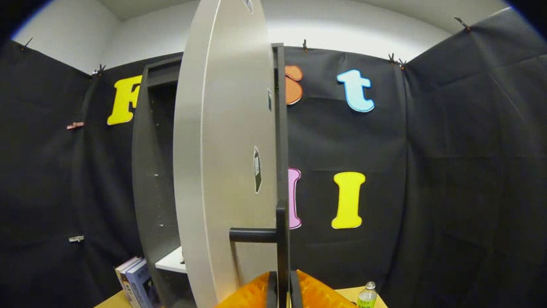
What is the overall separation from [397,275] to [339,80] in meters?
1.531

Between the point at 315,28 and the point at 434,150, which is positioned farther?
the point at 315,28

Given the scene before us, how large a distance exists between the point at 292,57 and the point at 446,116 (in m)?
0.985

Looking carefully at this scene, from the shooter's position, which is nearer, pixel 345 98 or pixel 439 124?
pixel 439 124

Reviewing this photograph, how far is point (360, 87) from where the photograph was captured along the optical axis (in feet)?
4.053

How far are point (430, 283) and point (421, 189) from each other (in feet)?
2.164

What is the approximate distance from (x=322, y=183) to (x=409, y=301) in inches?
43.48

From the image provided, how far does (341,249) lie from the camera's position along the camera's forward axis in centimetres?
116.4

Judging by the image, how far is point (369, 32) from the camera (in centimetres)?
130.4

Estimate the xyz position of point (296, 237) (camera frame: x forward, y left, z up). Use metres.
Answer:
(1.165, -0.129, -0.551)

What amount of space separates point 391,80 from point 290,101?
0.735 m

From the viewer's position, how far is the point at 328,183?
1.194m

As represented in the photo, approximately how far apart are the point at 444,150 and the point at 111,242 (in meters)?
1.955

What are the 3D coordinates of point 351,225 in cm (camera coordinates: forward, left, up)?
(117.5, -46.5, -47.7)

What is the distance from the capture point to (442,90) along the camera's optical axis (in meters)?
0.892

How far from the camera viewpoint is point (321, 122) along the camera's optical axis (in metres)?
1.220

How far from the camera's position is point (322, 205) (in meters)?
1.184

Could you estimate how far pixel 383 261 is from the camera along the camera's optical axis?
115.5 centimetres

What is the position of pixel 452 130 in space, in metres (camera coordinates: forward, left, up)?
(0.848, -0.917, 0.182)

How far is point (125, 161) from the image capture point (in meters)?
0.978
